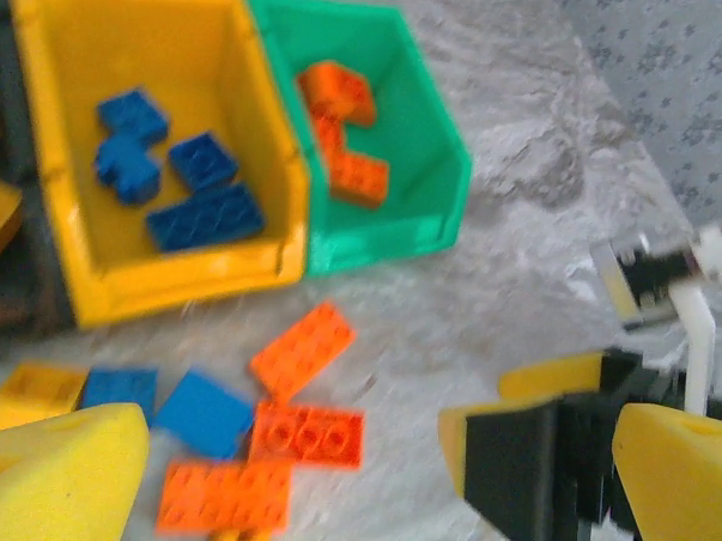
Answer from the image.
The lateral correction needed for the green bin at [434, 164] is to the right.
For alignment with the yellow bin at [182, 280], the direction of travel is left.
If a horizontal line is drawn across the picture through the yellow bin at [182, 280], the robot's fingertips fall below it.
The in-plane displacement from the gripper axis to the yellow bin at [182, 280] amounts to 10.5 centimetres left and 4.9 centimetres down.
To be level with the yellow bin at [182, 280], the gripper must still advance 15.0 centimetres.
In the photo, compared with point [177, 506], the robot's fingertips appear higher.
